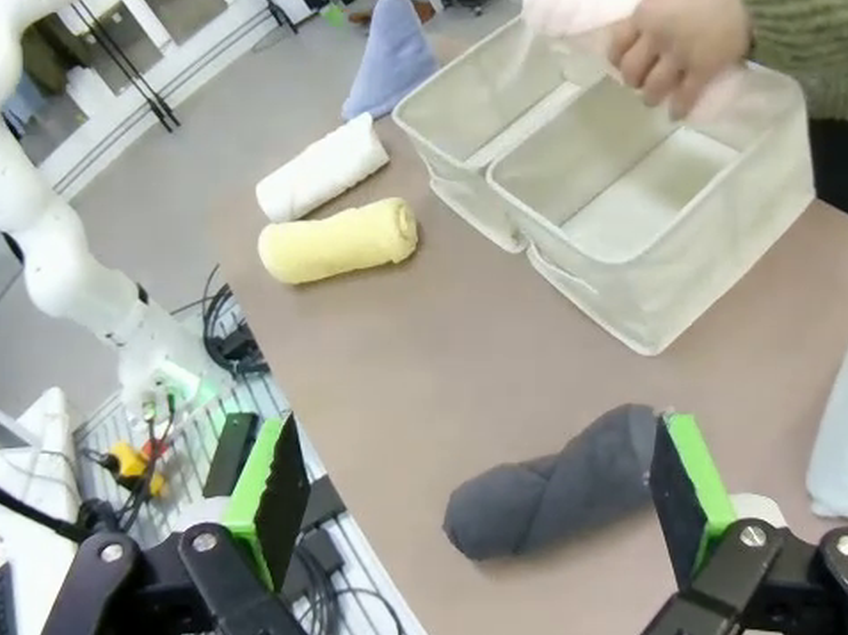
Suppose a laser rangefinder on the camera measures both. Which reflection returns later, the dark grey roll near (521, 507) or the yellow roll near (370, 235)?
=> the yellow roll
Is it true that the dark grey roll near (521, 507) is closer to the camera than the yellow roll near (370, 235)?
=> yes
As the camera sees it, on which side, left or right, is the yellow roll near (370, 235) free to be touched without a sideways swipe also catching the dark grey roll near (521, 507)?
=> left
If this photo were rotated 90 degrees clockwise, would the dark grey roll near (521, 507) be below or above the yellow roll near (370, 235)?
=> below
